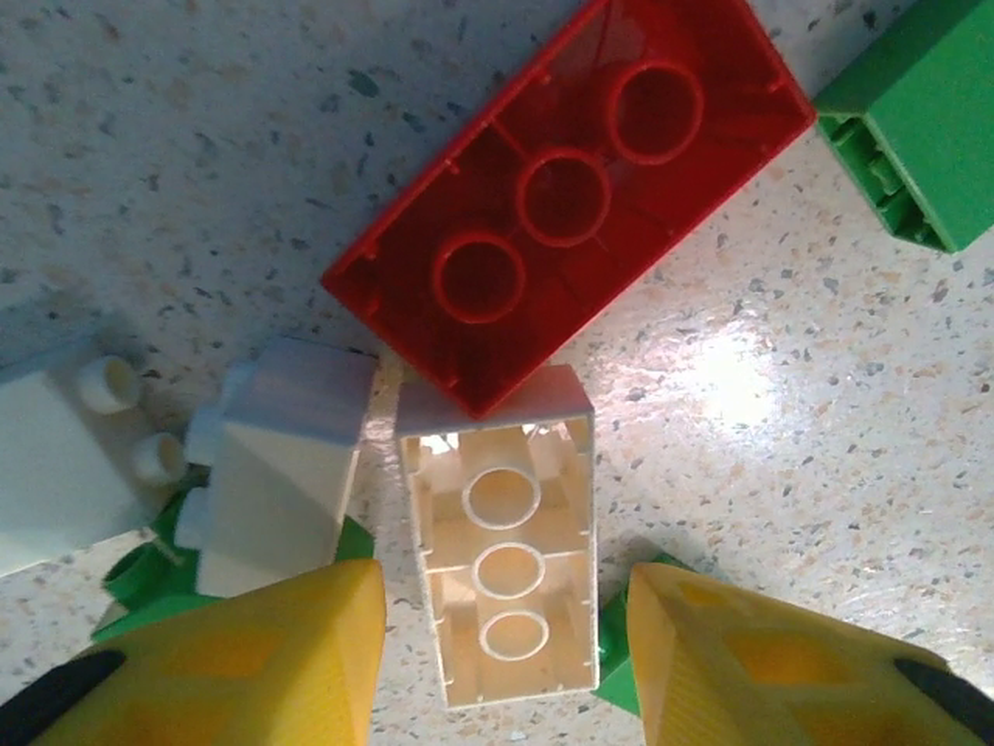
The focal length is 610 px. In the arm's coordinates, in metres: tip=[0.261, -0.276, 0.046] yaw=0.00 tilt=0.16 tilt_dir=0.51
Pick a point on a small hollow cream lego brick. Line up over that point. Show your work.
Small hollow cream lego brick: at (502, 496)
Going straight down, the gripper lands at: (495, 541)
Offset right in the image: about 0.002 m
Offset up in the image: about 0.009 m
Image right, in the arm's axes = (cos(yaw), sin(yaw)) = (cos(0.00), sin(0.00)) = (1.000, 0.000)
Image up, in the arm's axes = (-sin(yaw), cos(yaw)) = (0.000, 1.000)
Move = offset right * image right + offset up * image up = 0.002 * (1.000, 0.000) + 0.009 * (0.000, 1.000) = (0.002, 0.009) m
Goal = tip + move = (0.261, -0.276) + (0.002, 0.009) = (0.263, -0.267) m
Length of the move = sqrt(0.002^2 + 0.009^2) = 0.009 m
Lined up before the move (within 0.02 m)? 0.009 < 0.02, so yes
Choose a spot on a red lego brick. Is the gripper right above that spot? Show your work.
Red lego brick: at (657, 104)
Going straight down, the gripper lands at: (495, 541)
Offset right in the image: about 0.023 m
Offset up in the image: about 0.069 m
Image right, in the arm's axes = (cos(yaw), sin(yaw)) = (cos(0.00), sin(0.00)) = (1.000, 0.000)
Image up, in the arm's axes = (-sin(yaw), cos(yaw)) = (0.000, 1.000)
Move = offset right * image right + offset up * image up = 0.023 * (1.000, 0.000) + 0.069 * (0.000, 1.000) = (0.023, 0.069) m
Goal = tip + move = (0.261, -0.276) + (0.023, 0.069) = (0.284, -0.207) m
Length of the move = sqrt(0.023^2 + 0.069^2) = 0.073 m
Lined up (within 0.02 m)? 0.073 >= 0.02, so no
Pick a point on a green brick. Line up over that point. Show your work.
Green brick: at (906, 117)
Going straight down, the gripper lands at: (495, 541)
Offset right in the image: about 0.062 m
Offset up in the image: about 0.068 m
Image right, in the arm's axes = (cos(yaw), sin(yaw)) = (cos(0.00), sin(0.00)) = (1.000, 0.000)
Image up, in the arm's axes = (-sin(yaw), cos(yaw)) = (0.000, 1.000)
Move = offset right * image right + offset up * image up = 0.062 * (1.000, 0.000) + 0.068 * (0.000, 1.000) = (0.062, 0.068) m
Goal = tip + move = (0.261, -0.276) + (0.062, 0.068) = (0.323, -0.208) m
Length of the move = sqrt(0.062^2 + 0.068^2) = 0.092 m
Lined up before the move (within 0.02 m)? 0.092 >= 0.02, so no
